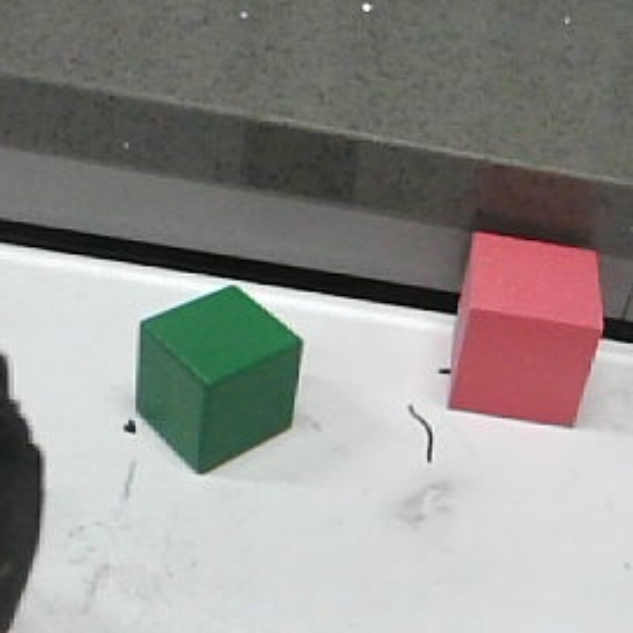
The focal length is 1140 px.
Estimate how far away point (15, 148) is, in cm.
54.4
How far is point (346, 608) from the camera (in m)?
0.421
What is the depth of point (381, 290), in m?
0.581
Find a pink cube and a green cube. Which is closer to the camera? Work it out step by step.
Pink cube: at (529, 325), depth ≈ 49.3 cm
Green cube: at (218, 363), depth ≈ 44.8 cm
Depths: 44.8 < 49.3
Closer to the camera: green cube
